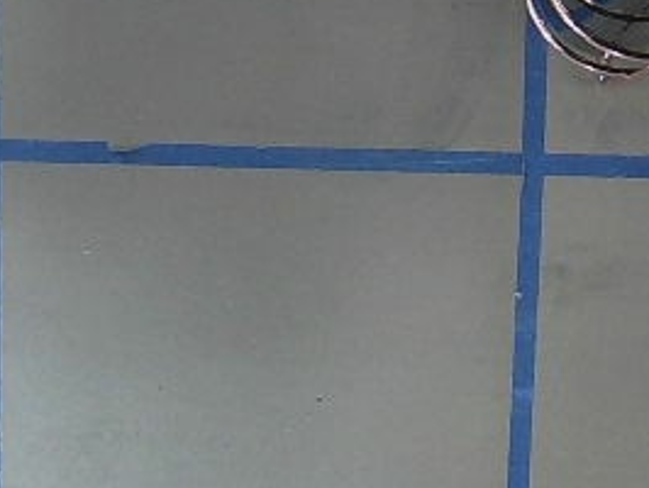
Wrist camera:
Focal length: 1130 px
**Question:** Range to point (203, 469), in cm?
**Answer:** Close to 52.7 cm.

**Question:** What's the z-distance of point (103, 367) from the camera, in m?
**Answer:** I'd say 0.529 m.

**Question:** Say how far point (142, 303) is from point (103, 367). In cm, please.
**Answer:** That's roughly 3.5 cm.

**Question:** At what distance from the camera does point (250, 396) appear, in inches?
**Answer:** 20.6 in from the camera.

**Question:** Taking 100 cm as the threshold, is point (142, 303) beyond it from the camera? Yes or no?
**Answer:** No.

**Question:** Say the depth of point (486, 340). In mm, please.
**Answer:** 507 mm.

